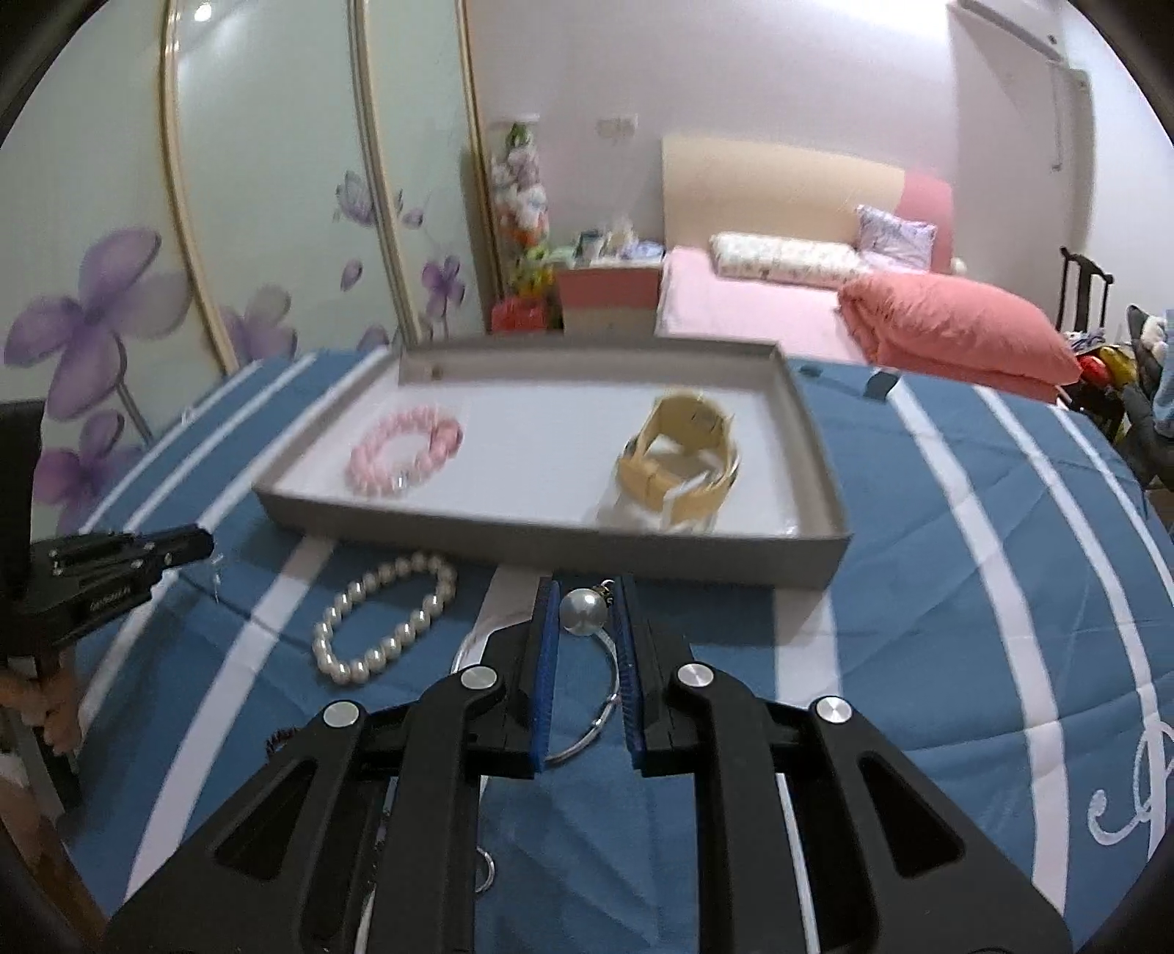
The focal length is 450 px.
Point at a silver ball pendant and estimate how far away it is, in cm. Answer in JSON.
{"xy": [580, 610], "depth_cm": 11.7}
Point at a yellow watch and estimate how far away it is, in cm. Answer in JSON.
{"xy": [695, 422], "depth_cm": 25.2}
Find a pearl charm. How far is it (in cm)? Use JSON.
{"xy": [385, 574], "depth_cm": 20.9}
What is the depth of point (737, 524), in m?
0.22
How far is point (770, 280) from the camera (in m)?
1.52
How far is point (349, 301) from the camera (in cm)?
123.3
